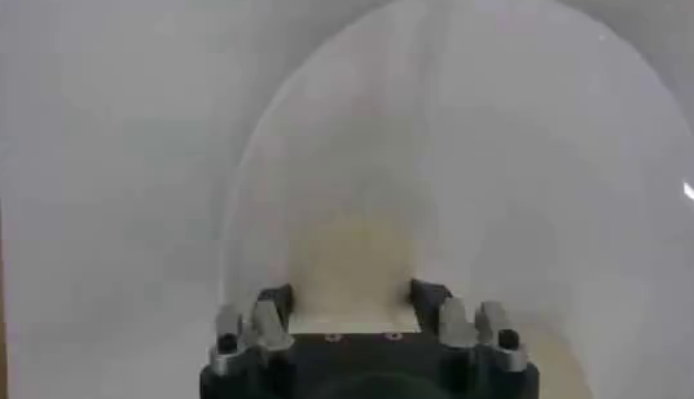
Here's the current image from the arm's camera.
Q: What distance is the plate at pixel (499,105) from the camera at? [inches]
A: 10.4 in, roughly.
Q: From this vantage point, how far off is pixel (394,180)? [inches]
A: About 9.9 in.
Q: Camera distance of pixel (180,198)? [inches]
A: Close to 9.0 in.
Q: What is the depth separation between pixel (130,390) and pixel (519,82), the farther of the two? [inches]
A: Something like 1.5 in.
Q: Can you see whether pixel (668,219) or pixel (161,253) is farther from the camera?
A: Pixel (668,219), I'd say.
Q: What's the depth to pixel (253,214)? [inches]
A: That's 8.7 in.
